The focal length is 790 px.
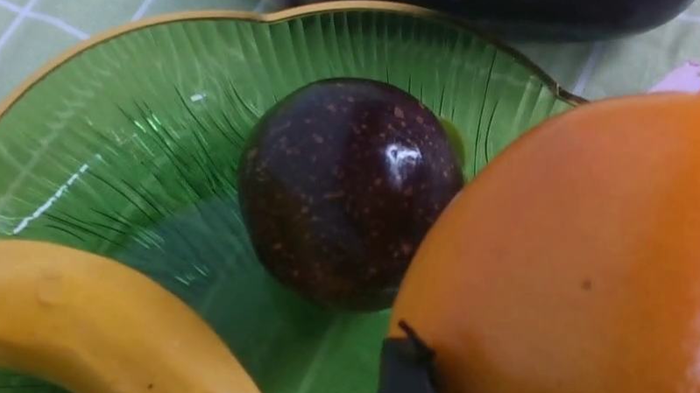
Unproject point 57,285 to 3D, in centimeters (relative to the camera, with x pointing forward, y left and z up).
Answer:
(19.3, 7.2, -2.2)

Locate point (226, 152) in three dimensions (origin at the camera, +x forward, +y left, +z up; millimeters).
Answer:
(258, 40, 14)

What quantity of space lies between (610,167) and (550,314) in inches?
0.88

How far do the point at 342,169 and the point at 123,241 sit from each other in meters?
0.10

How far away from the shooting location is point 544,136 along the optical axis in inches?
4.86

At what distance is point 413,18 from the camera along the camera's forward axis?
0.743 ft

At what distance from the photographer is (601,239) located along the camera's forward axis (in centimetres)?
10.7

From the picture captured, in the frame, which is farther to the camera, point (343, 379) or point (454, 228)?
point (343, 379)

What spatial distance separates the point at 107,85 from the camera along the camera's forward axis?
248mm

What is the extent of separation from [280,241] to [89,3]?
0.568 ft

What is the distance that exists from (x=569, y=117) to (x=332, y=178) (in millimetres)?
82

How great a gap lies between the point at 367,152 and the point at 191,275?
0.09 m

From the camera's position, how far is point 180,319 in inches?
7.72

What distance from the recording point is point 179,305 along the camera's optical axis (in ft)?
0.66

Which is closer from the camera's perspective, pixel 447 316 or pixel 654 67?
pixel 447 316

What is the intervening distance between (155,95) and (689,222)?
0.18 metres

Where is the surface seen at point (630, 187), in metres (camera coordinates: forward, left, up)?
(0.109, -0.038, 0.001)

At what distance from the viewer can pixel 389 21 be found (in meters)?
0.23

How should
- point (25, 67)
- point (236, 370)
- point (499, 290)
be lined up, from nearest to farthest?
point (499, 290), point (236, 370), point (25, 67)

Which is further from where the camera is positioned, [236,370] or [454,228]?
[236,370]

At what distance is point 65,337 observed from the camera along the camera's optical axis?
187 millimetres

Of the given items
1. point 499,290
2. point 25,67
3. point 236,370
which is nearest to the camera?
point 499,290

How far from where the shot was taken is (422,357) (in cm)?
10.6
